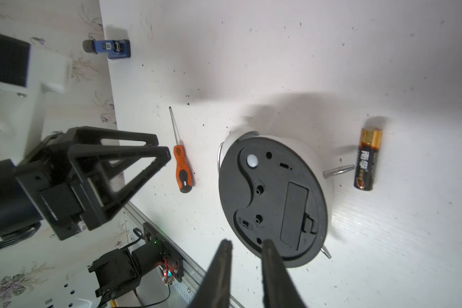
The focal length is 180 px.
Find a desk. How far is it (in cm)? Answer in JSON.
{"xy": [289, 58], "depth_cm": 18.5}
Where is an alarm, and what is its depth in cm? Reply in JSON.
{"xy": [273, 199], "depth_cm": 16.3}
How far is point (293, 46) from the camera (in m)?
0.18
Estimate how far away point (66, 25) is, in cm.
50.8
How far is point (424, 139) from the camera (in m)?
0.13
